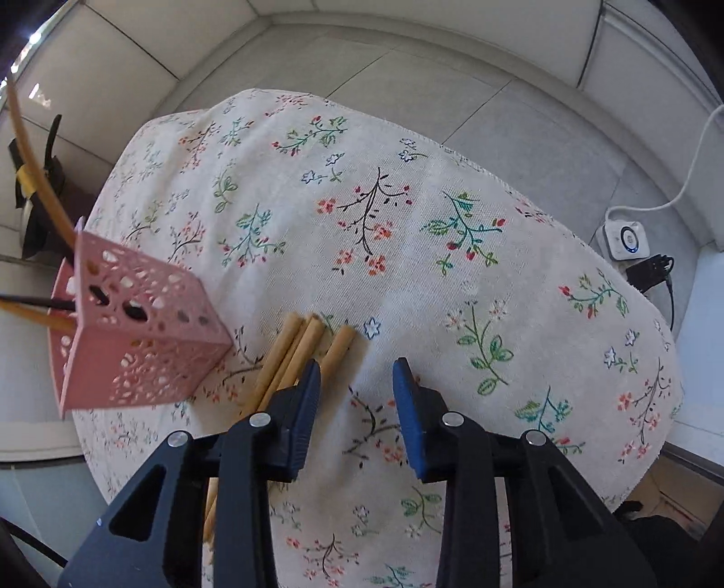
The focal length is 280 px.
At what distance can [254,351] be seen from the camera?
0.153m

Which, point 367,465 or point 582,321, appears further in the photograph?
point 367,465

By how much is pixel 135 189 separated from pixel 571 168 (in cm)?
65.3

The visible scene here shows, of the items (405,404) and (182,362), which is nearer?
(405,404)

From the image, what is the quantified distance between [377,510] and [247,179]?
22.9 centimetres

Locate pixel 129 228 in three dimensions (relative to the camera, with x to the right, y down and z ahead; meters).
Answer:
(-0.242, -0.075, 0.214)

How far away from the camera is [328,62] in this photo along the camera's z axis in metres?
0.535

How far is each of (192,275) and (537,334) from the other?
0.216 metres

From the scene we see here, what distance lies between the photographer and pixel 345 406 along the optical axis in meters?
0.135

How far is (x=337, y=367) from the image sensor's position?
13.9 cm

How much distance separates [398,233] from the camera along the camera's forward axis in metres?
0.139

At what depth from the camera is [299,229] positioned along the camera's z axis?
15.5 cm

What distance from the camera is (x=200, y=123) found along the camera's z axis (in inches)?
8.37

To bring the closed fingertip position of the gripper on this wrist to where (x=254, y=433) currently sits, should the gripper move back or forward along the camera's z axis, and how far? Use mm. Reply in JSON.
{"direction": "back", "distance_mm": 62}

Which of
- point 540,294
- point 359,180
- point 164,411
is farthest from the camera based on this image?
point 164,411

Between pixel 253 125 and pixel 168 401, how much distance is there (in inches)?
8.70

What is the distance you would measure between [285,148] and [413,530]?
25.6 centimetres

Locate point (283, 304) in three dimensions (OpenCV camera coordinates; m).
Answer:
(-0.041, 0.003, 0.152)

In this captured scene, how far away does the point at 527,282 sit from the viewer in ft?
0.384

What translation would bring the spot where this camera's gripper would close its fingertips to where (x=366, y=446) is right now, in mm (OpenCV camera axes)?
(4, 40, 1)

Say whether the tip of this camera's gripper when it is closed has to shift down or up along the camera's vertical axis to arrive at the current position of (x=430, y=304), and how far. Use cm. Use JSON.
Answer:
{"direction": "up", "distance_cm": 3.4}

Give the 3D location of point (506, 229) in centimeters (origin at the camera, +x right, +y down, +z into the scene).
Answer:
(7.5, -3.5, 12.3)

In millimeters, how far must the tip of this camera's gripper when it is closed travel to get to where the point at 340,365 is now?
14

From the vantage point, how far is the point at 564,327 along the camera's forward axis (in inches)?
4.27

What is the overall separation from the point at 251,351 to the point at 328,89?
2.077 feet

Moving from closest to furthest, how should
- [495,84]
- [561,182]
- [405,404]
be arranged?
[405,404], [561,182], [495,84]

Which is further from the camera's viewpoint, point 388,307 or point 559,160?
point 559,160
